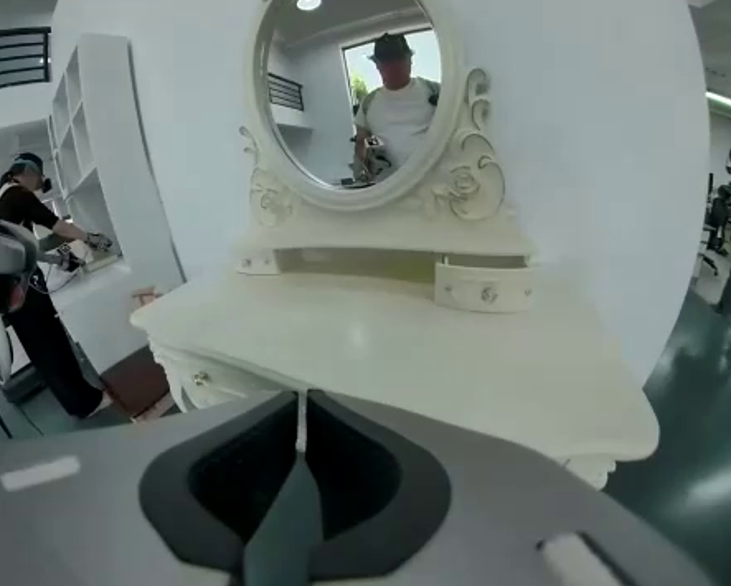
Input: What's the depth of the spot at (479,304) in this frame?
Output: 0.412 m
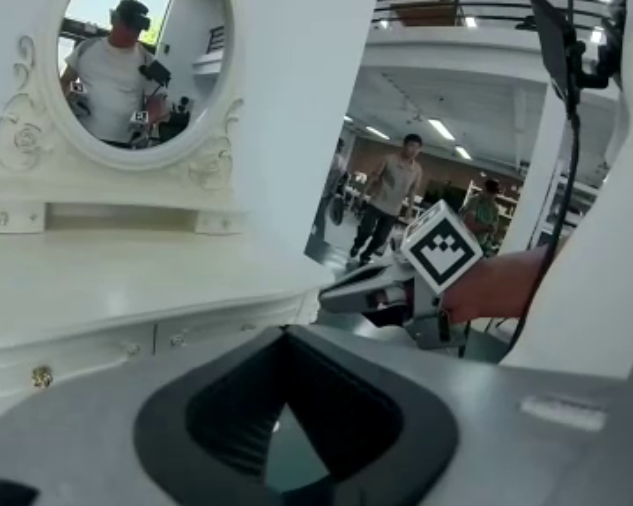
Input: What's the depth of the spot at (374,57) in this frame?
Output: 3.089 m
